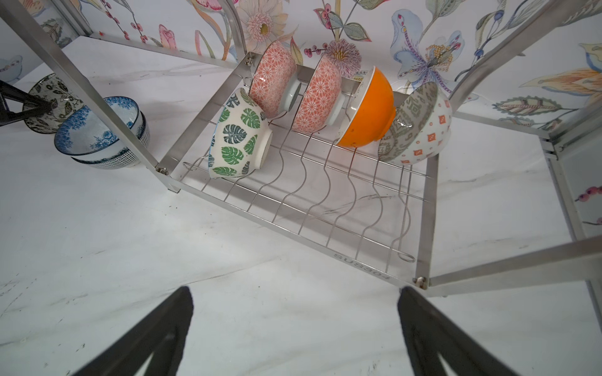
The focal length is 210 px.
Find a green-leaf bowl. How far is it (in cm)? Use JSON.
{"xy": [239, 137], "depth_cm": 24.4}
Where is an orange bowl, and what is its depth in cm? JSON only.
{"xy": [370, 110], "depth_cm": 27.0}
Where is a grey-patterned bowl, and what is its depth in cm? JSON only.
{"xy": [420, 127], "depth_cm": 25.9}
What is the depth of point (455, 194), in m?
0.350
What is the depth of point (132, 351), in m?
0.062
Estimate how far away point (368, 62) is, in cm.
45.0
